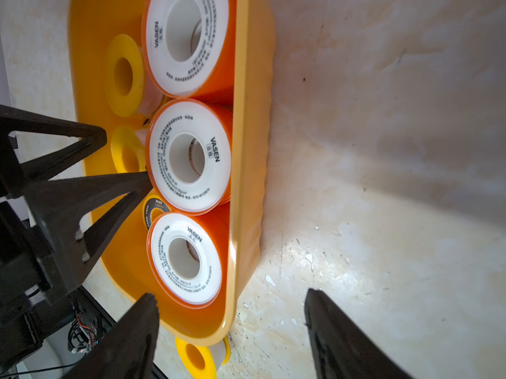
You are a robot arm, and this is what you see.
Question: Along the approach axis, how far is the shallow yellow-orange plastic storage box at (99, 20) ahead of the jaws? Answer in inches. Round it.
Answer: About 6 inches, forward only.

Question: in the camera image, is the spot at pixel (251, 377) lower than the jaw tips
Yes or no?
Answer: Yes.

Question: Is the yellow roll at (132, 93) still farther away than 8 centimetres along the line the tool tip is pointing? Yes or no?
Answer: Yes

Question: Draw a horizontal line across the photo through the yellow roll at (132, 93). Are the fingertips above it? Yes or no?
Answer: No.

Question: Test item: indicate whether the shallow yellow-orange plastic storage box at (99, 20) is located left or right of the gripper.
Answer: Hmm, left.

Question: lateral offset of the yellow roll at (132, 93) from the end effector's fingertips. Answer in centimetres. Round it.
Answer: About 8 centimetres to the left.

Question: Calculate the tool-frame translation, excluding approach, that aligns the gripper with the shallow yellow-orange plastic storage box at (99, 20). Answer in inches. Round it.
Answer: Move 4 inches to the left and 5 inches up.

